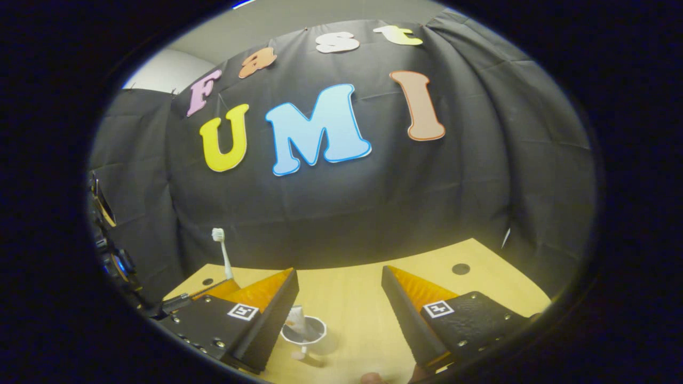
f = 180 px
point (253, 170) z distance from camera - 584 millimeters
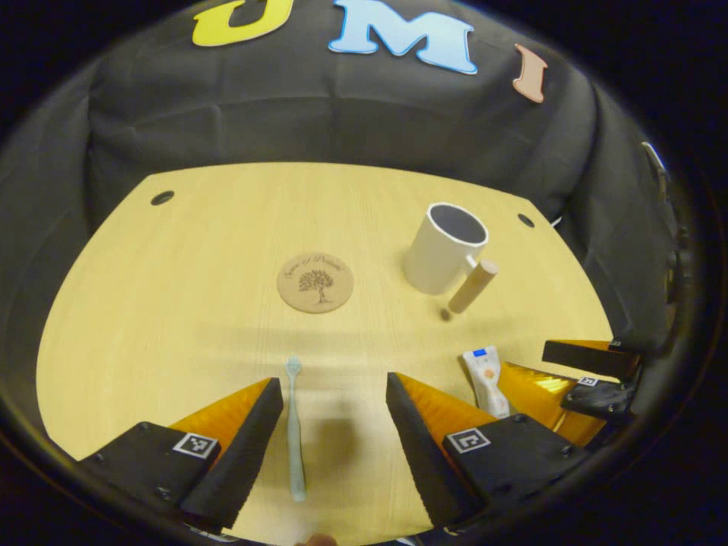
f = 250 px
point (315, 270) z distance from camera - 330 millimeters
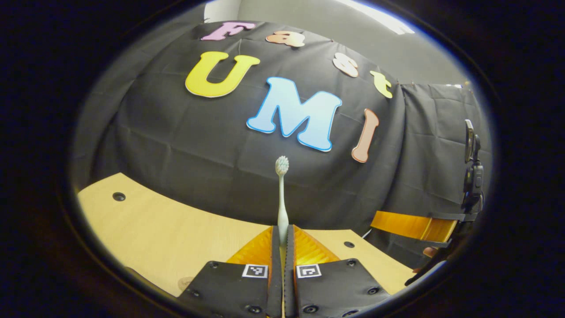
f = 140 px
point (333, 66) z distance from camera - 613 millimeters
